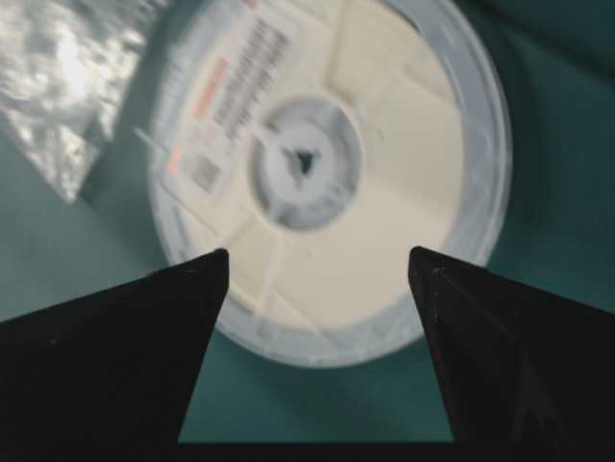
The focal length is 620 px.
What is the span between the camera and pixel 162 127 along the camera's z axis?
0.30 meters

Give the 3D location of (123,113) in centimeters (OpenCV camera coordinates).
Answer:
(-9.7, -6.9, 33.7)

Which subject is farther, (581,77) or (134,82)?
(134,82)

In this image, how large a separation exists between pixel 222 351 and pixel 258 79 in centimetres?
13.3

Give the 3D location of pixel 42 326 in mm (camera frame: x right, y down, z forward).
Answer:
(-37, 12, 89)

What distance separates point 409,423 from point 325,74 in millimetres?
149

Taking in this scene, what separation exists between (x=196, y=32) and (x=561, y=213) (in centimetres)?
18.0

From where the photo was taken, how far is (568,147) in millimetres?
221

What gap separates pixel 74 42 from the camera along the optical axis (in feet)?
1.11

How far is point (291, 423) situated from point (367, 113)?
146 mm

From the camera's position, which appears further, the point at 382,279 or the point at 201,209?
the point at 201,209

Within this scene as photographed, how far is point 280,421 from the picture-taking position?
0.965 feet

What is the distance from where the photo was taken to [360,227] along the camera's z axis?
0.26 meters

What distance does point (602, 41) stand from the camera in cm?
21.5

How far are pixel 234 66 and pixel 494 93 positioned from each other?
4.62 inches

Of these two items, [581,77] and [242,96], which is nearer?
[581,77]

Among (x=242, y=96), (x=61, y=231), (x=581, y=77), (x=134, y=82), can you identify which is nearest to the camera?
(x=581, y=77)

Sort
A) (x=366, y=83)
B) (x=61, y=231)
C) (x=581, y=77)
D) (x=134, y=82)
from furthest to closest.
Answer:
(x=61, y=231), (x=134, y=82), (x=366, y=83), (x=581, y=77)

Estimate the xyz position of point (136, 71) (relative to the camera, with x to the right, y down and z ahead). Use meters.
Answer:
(-0.088, -0.089, 0.329)

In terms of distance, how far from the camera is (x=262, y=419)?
29.9 centimetres

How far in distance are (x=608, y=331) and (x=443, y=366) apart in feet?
0.16

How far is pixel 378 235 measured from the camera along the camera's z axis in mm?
251

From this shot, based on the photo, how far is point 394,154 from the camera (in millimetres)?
246
